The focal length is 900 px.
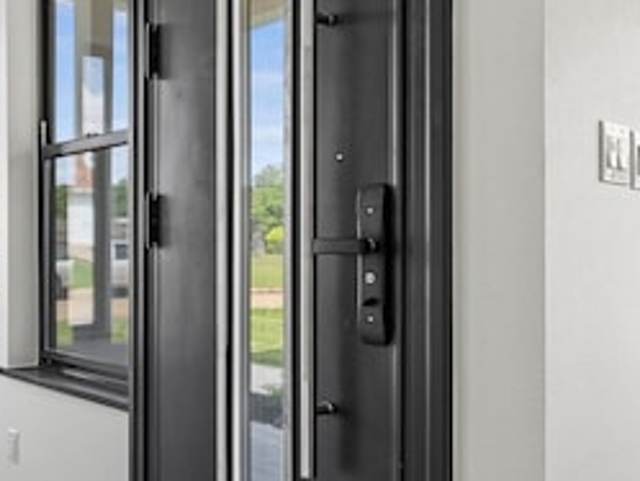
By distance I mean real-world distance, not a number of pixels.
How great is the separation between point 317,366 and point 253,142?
58 centimetres

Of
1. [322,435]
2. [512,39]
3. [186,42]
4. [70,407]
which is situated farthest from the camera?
[70,407]

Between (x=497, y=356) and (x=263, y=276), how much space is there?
668 millimetres

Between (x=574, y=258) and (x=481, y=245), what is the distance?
0.16 m

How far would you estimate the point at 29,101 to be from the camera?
341 centimetres

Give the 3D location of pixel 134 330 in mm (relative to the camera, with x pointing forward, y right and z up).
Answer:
(2519, -534, -259)

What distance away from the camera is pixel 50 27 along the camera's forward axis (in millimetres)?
3433

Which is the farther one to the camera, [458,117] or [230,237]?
[230,237]

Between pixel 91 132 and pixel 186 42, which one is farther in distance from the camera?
pixel 91 132

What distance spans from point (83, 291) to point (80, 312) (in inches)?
3.1

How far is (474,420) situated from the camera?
171 centimetres

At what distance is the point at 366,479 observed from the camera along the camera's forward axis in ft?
6.10

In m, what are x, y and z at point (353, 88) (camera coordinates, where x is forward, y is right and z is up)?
(1.91, 0.06, 0.32)

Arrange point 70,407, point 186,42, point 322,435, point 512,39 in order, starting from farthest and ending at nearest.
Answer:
point 70,407 → point 186,42 → point 322,435 → point 512,39

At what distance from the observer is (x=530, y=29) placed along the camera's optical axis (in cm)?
163

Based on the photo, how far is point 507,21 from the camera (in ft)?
5.46

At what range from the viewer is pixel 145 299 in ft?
8.20

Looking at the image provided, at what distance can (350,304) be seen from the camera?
6.22ft

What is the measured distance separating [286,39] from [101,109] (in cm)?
136

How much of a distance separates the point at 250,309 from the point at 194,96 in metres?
0.60

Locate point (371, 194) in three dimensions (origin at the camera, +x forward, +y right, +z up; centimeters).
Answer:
(183, 10, 9)

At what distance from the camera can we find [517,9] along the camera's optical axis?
1.65 m

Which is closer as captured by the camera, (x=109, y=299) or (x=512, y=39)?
(x=512, y=39)
